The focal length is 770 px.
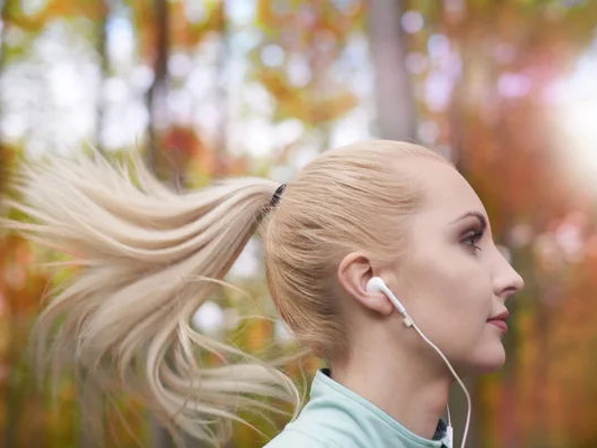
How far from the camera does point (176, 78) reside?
5.55m

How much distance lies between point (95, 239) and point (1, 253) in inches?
187

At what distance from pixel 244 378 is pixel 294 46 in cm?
434

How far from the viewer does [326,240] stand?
1234 mm

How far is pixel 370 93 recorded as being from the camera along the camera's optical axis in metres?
5.42

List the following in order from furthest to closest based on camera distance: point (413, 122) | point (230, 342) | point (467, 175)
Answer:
point (467, 175), point (413, 122), point (230, 342)

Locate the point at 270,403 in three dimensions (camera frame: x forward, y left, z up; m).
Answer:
(1.53, 0.06, -0.36)

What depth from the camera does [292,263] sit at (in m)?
1.27

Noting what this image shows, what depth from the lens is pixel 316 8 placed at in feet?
18.6

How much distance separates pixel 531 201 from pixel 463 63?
3.40 feet

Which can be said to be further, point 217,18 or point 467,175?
point 217,18

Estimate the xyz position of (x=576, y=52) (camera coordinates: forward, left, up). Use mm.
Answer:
(4910, -1767, 1094)

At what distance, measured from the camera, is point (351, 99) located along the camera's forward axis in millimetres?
5431

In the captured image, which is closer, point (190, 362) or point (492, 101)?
point (190, 362)

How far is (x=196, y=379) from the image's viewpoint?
1.55 meters

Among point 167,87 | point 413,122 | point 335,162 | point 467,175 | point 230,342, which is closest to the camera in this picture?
point 335,162

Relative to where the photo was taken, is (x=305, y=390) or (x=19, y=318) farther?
(x=19, y=318)

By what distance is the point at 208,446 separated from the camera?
5586 millimetres

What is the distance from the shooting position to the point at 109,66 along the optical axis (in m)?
5.77

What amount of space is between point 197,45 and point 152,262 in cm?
441

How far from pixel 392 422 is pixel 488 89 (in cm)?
420

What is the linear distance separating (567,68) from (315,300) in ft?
13.7

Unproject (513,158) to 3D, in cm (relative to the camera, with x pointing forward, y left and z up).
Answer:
(489, -136, 42)
